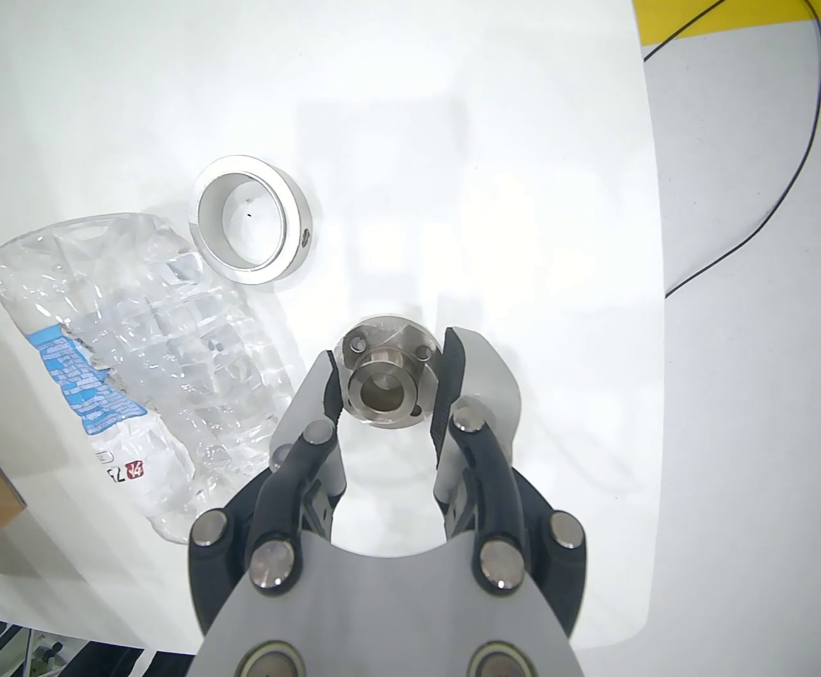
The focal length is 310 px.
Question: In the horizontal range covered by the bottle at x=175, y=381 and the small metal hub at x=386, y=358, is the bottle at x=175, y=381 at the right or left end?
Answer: left

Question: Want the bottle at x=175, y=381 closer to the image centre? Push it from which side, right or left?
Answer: left

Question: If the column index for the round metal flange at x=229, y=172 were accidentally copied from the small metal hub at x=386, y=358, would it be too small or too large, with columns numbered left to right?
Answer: too large

